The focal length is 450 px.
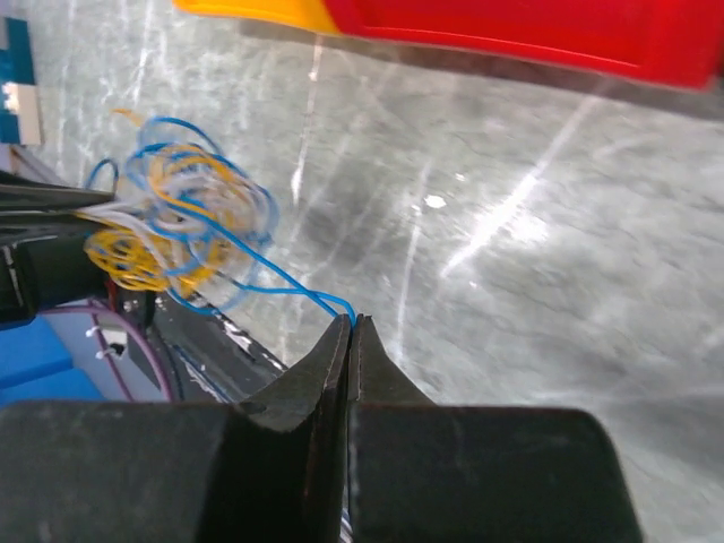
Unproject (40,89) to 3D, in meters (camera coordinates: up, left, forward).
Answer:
(0.196, 0.362, 0.481)

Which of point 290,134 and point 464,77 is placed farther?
point 290,134

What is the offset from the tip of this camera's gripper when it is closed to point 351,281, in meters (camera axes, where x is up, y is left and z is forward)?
(0.012, 0.005, 0.081)

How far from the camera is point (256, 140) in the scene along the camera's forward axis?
0.258 metres

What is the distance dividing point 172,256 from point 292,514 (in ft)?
0.438

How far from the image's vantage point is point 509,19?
0.120 metres

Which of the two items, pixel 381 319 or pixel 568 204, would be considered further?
pixel 381 319

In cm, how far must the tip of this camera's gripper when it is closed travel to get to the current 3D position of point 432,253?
6.1

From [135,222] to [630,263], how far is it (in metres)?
0.174

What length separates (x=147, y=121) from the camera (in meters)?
0.338

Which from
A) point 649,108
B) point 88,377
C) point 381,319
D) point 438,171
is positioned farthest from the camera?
point 88,377

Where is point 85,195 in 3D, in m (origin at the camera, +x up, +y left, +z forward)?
(0.027, 0.104, 0.161)

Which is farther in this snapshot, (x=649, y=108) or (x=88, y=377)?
(x=88, y=377)

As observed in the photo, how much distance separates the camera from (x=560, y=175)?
0.154m

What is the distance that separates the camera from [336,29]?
165 mm

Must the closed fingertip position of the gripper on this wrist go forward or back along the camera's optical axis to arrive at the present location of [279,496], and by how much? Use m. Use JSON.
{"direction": "back", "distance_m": 0.098}

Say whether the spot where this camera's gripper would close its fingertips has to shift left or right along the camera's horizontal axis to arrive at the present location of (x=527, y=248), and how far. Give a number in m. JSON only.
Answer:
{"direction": "right", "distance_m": 0.064}

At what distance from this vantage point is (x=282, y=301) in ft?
0.890

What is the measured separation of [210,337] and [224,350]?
0.018m

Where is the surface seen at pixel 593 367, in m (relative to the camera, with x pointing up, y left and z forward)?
(-0.035, -0.080, 0.159)

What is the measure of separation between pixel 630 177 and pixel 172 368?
0.365 m

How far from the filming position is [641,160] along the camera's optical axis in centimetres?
13.8

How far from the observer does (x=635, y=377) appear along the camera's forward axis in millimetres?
151

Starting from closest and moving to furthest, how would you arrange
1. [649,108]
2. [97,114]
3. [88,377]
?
1. [649,108]
2. [97,114]
3. [88,377]

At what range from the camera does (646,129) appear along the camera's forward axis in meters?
0.136

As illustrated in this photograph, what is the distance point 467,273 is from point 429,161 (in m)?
0.050

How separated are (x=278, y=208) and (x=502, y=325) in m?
0.143
